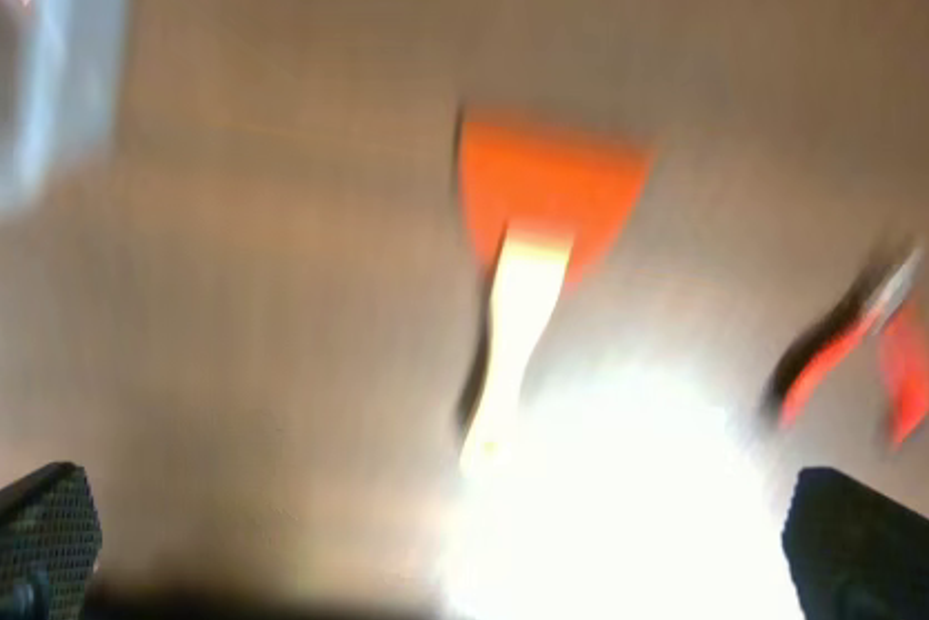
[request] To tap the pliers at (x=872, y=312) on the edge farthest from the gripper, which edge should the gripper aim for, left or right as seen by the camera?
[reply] right
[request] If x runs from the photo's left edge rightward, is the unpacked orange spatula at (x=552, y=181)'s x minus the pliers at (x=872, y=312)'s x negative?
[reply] yes
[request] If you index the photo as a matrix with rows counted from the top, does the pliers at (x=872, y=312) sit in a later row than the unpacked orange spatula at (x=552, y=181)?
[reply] yes
